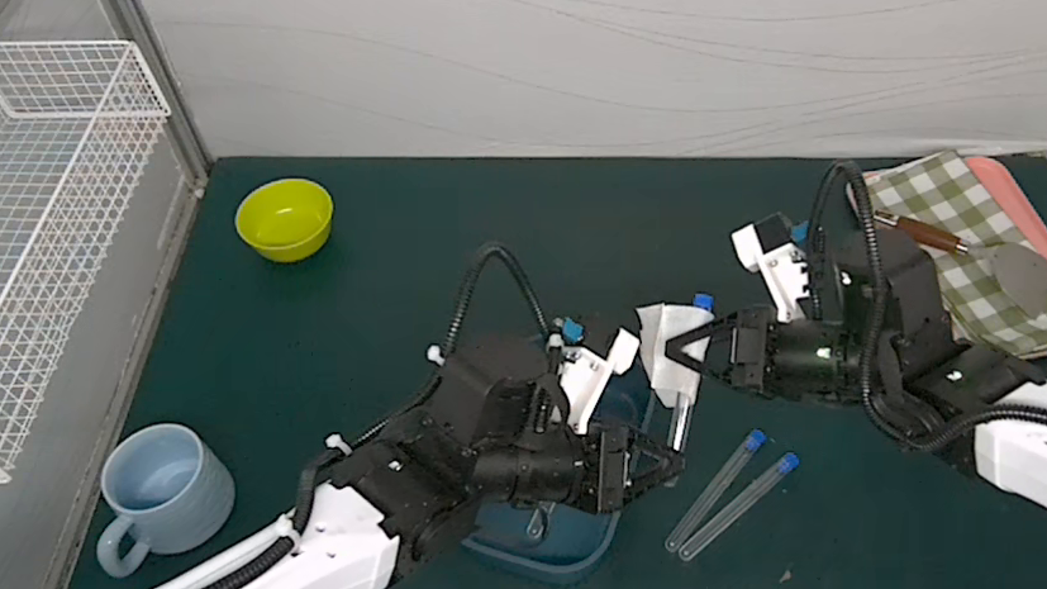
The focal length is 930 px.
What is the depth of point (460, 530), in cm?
61.9
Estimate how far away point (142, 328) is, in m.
1.126
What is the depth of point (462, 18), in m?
1.095
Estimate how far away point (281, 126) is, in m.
1.221
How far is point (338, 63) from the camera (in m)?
1.139
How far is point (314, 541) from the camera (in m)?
0.537
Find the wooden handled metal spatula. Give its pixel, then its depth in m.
(1028, 272), 1.104 m
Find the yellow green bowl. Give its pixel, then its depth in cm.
(288, 219), 114.0 cm
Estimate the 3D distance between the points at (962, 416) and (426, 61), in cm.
77.6
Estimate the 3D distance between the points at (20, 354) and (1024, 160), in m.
1.179
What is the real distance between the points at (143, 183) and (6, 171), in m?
0.118
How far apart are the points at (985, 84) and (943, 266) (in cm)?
25.2
